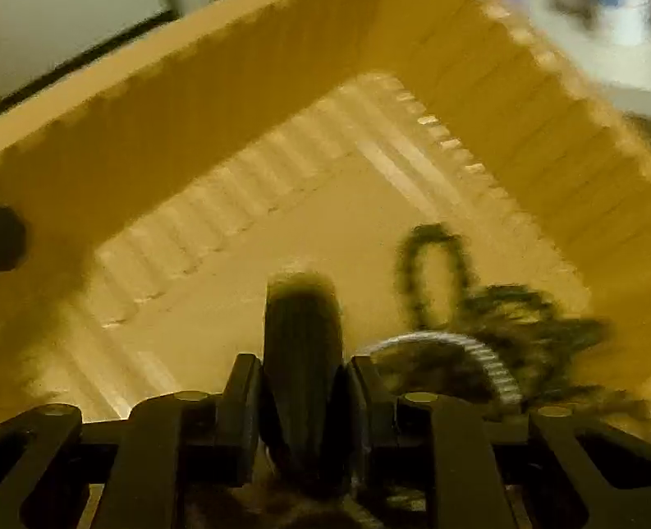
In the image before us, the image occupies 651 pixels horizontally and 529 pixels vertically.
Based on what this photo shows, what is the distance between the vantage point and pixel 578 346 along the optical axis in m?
0.239

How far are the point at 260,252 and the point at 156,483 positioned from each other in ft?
0.554

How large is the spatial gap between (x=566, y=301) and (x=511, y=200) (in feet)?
0.180

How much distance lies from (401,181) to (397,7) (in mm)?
79

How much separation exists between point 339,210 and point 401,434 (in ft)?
0.547

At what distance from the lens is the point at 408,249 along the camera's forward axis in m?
0.253

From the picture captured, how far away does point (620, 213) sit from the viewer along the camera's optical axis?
0.820ft

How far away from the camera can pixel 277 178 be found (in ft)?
0.809

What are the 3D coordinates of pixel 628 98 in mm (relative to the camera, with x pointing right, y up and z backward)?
(136, 71, -241)

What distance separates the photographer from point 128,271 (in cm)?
21.5

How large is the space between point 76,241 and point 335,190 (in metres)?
0.107

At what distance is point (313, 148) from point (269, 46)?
0.172 feet

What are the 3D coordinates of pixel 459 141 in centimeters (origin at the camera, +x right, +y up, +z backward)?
(6.3, 5.7, -28.0)

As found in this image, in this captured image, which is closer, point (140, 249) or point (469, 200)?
point (140, 249)

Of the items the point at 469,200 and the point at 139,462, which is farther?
the point at 469,200

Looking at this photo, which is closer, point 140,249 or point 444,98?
point 140,249

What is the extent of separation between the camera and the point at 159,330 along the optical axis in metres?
0.212

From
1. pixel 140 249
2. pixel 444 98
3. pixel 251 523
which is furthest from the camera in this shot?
pixel 444 98

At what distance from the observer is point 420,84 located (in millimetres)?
276

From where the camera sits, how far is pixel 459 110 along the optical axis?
27.3 centimetres

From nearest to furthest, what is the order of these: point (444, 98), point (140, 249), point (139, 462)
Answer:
point (139, 462)
point (140, 249)
point (444, 98)

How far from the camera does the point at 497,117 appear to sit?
0.866ft

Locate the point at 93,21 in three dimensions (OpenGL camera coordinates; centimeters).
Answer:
(-18.0, 18.6, -42.3)
